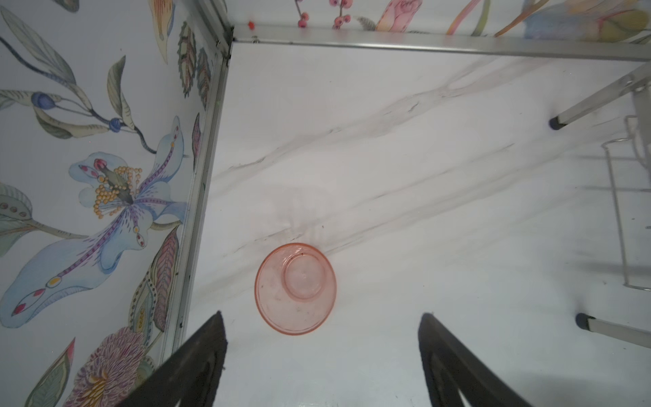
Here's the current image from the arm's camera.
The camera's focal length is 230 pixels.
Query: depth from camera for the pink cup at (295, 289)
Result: About 27.8 centimetres from the camera.
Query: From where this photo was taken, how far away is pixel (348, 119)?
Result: Close to 31.5 centimetres.
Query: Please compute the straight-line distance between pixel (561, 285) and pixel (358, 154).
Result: ~28.0 centimetres
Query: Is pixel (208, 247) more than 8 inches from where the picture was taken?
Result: Yep.
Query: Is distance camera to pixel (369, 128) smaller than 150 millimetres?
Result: Nope.
